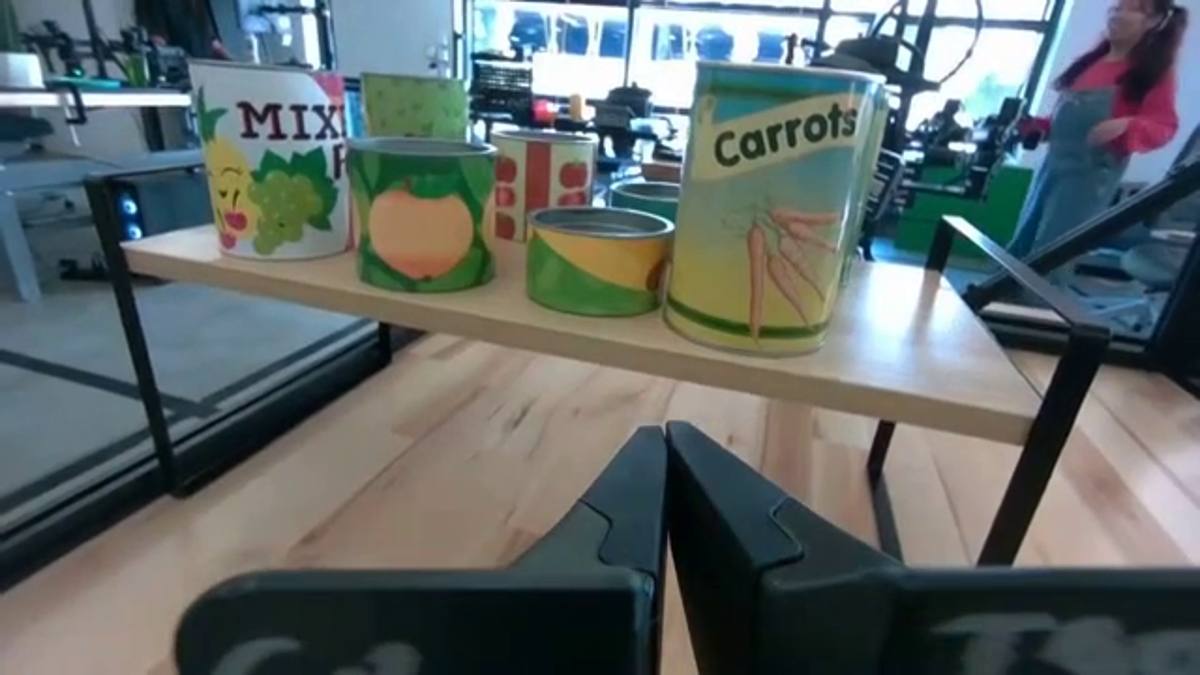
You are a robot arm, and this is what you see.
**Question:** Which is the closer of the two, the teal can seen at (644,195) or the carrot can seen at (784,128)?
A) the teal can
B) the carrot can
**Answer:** B

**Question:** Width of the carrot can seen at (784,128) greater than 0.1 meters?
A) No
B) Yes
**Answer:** A

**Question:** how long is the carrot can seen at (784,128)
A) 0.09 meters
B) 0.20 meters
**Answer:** A

